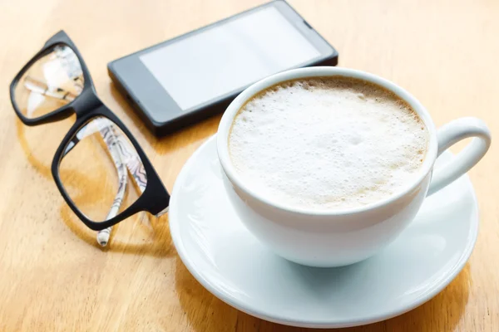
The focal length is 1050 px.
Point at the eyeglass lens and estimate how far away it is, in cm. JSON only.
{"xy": [101, 170], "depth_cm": 59.3}
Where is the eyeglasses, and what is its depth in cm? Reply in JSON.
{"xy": [86, 140], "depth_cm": 60.4}
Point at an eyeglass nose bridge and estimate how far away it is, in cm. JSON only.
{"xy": [86, 102], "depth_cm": 59.3}
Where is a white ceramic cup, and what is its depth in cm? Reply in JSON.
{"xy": [352, 222], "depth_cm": 46.0}
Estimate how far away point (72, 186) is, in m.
0.583
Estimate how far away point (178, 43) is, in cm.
64.9
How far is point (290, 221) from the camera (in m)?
0.465
